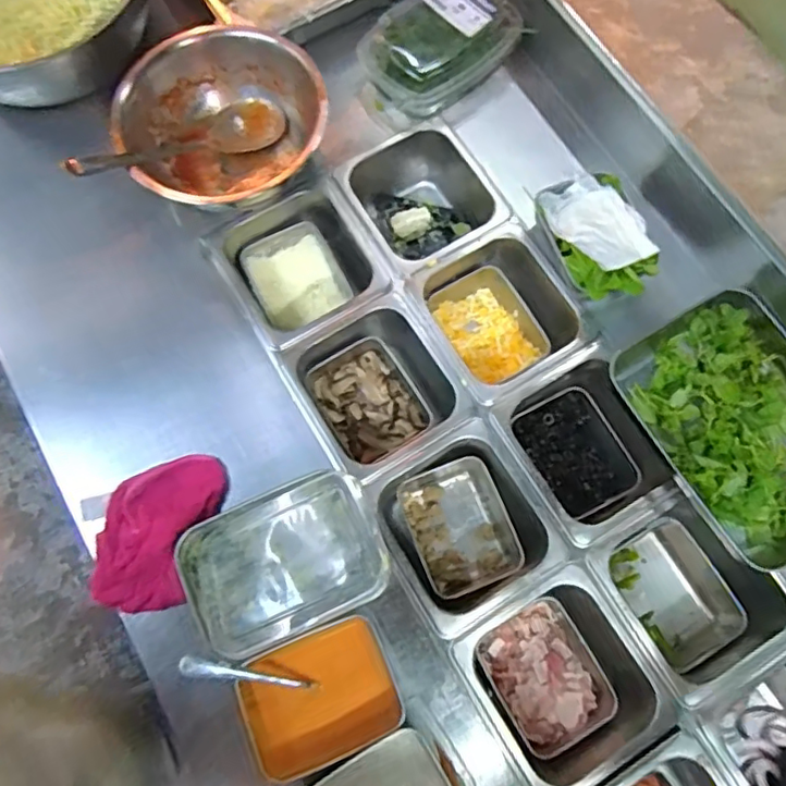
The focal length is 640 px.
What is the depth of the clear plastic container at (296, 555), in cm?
61.1
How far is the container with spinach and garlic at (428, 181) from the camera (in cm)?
82.4
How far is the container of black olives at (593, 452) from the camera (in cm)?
72.3
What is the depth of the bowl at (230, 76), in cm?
75.5
